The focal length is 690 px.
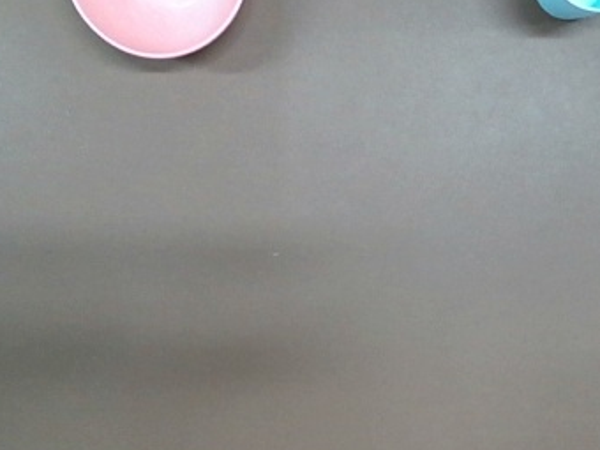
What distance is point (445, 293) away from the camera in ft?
1.88

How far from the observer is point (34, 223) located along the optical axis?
60.1cm

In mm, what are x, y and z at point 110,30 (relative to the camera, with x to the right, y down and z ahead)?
(-143, -147, 545)

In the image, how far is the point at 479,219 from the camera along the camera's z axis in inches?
22.20

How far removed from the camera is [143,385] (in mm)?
607

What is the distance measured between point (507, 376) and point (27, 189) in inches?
17.31

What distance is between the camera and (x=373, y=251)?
57.5 centimetres

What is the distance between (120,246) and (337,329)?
19.8 cm

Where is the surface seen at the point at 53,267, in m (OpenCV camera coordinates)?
(-0.209, 0.037, 0.604)

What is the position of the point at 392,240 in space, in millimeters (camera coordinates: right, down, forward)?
(79, 14, 573)

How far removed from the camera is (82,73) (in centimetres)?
58.4

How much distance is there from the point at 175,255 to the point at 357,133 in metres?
0.18

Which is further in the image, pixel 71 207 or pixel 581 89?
pixel 71 207

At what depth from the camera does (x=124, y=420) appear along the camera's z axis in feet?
2.01

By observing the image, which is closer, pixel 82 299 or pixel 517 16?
pixel 517 16

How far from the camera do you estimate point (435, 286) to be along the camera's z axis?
0.57m

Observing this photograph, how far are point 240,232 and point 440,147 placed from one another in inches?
7.11

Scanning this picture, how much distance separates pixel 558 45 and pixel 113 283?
420 millimetres

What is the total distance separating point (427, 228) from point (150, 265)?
0.24 meters

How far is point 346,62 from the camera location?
1.842ft
